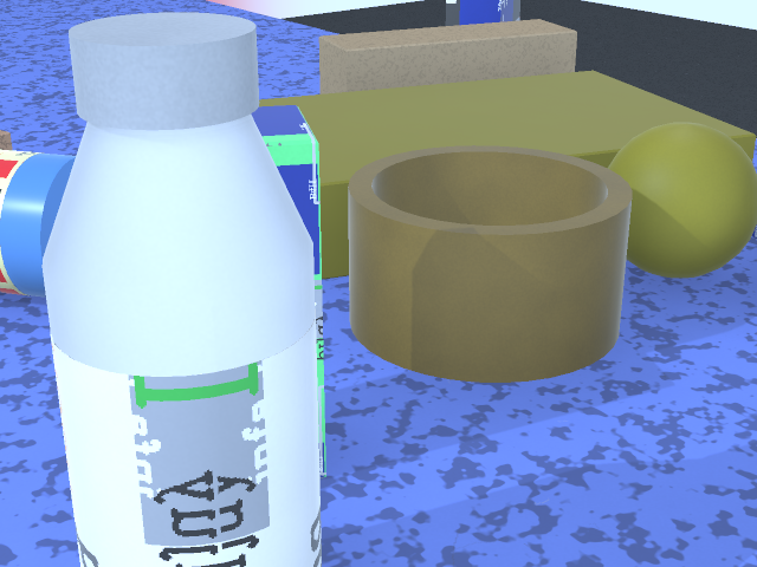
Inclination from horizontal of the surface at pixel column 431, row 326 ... 90 degrees
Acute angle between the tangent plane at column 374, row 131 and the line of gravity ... 90 degrees
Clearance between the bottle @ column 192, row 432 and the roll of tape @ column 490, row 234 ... 0.11 metres
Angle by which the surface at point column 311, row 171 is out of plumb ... 0 degrees
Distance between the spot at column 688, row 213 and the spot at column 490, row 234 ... 0.10 metres
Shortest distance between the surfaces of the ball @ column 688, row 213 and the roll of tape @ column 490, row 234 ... 0.01 metres
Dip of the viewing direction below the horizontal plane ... 23 degrees
